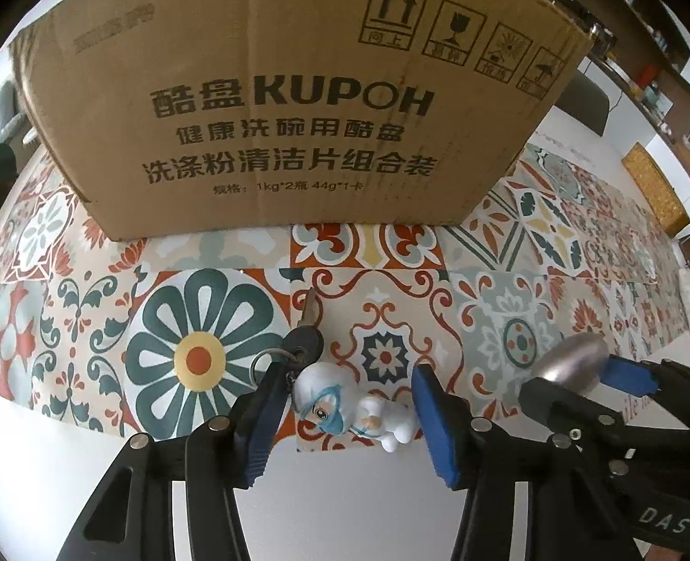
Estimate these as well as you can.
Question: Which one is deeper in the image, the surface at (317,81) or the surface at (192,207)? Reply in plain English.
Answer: That's the surface at (192,207).

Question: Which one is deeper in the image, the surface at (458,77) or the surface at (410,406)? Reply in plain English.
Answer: That's the surface at (410,406).

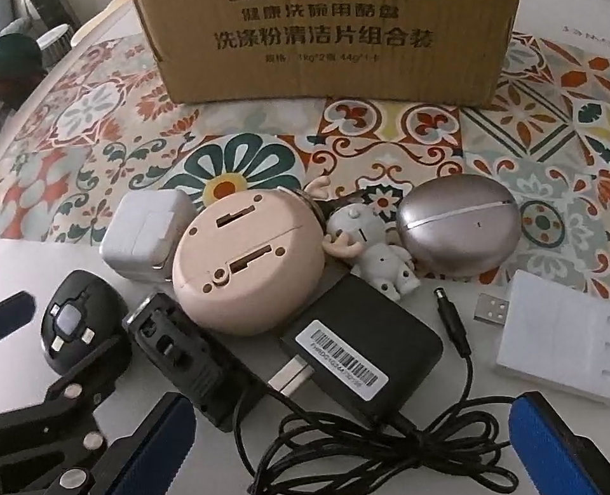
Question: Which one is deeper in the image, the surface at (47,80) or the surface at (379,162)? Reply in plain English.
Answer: That's the surface at (47,80).

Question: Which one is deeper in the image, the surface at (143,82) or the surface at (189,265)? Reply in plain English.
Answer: That's the surface at (143,82).

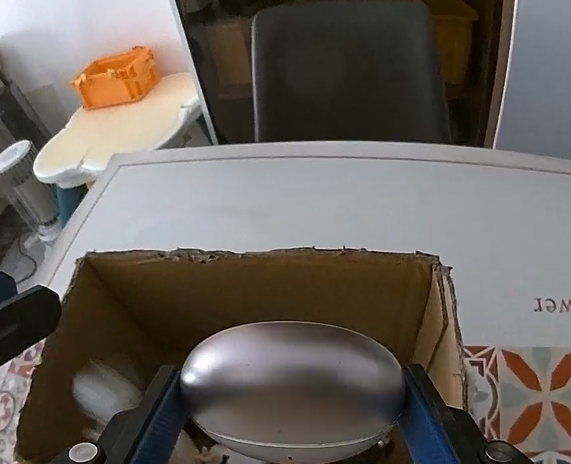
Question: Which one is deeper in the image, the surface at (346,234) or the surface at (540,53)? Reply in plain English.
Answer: That's the surface at (540,53).

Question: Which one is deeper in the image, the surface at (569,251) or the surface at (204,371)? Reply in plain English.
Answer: That's the surface at (569,251).

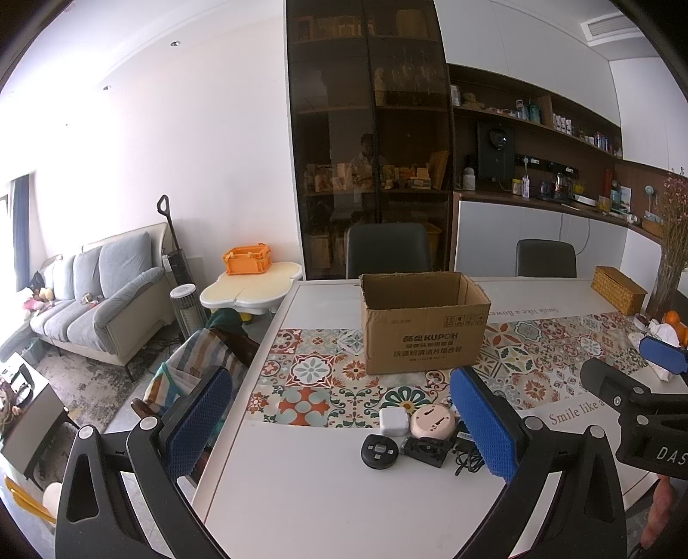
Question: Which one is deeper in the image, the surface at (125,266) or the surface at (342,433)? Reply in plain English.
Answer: That's the surface at (125,266).

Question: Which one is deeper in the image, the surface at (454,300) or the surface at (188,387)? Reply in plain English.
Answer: That's the surface at (454,300).

